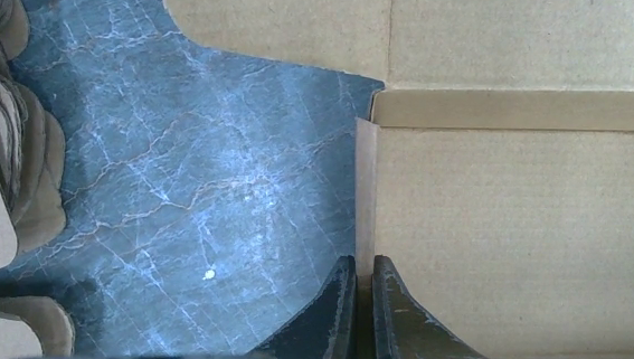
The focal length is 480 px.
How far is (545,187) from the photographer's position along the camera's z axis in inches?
6.62

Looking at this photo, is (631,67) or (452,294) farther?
(452,294)

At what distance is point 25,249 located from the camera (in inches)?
7.17

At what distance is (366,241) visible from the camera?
0.13 meters

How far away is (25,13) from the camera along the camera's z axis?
174mm

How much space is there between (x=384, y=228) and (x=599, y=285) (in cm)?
8.6

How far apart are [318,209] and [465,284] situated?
6.1 cm

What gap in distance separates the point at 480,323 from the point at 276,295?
0.08 m

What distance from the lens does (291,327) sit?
0.09 meters

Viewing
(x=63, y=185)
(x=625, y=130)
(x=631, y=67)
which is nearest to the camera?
(x=631, y=67)

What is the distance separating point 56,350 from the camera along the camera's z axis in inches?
6.63

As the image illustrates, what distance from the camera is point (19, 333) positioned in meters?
0.16

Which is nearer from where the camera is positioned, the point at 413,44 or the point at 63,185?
the point at 413,44

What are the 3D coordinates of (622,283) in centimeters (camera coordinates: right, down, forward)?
(11.6, 3.9, 16.9)

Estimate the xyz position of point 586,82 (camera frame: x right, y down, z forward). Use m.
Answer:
(0.069, -0.025, 0.118)

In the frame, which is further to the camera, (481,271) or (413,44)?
(481,271)

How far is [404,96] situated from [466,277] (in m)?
0.08

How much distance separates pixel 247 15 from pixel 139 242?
0.10 meters

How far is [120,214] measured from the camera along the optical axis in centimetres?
18.2

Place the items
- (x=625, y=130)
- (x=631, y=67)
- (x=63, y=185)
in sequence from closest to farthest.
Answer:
1. (x=631, y=67)
2. (x=625, y=130)
3. (x=63, y=185)

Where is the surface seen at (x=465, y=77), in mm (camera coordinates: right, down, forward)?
(37, -25, 119)

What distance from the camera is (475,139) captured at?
0.17 m
